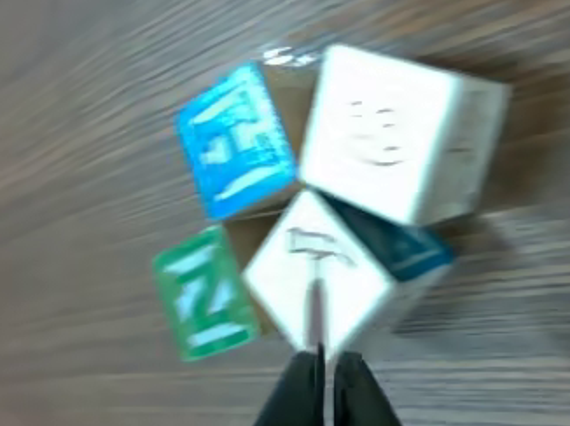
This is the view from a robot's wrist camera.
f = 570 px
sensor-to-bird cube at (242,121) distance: 0.132 metres
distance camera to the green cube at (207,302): 0.143 metres
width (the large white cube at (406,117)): 0.041 metres
